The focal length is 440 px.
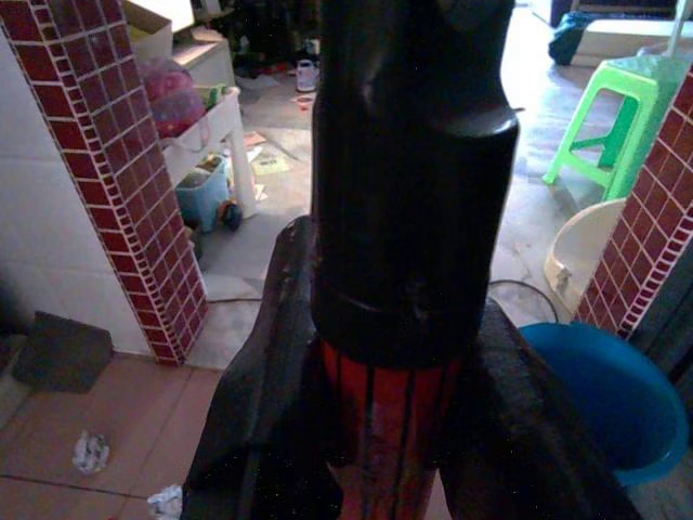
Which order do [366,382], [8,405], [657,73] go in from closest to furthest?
[366,382]
[8,405]
[657,73]

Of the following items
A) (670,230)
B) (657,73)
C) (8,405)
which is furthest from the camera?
(657,73)

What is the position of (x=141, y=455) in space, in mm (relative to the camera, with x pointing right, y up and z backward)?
(-379, -352, -792)

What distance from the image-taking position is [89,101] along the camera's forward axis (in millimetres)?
612

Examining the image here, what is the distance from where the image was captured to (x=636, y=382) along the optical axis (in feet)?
2.214

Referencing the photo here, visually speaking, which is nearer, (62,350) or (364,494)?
(364,494)

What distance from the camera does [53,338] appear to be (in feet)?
2.986

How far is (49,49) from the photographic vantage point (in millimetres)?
552

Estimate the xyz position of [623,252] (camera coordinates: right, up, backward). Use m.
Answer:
(0.463, 0.013, -0.749)

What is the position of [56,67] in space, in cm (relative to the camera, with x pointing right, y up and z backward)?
(-38.1, 24.9, -56.6)

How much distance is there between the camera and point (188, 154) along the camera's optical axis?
0.962 metres

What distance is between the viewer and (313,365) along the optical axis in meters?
0.064

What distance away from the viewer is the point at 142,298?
0.822m

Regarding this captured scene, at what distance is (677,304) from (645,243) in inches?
4.13

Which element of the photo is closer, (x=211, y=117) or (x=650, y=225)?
(x=650, y=225)

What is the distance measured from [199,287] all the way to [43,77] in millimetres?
515

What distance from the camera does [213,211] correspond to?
4.224 feet

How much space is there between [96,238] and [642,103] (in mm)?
1320

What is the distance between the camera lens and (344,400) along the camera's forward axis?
6.6cm

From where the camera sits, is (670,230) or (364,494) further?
(670,230)

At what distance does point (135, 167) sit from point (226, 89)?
0.539 m

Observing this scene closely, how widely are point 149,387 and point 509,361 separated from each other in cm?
97.0
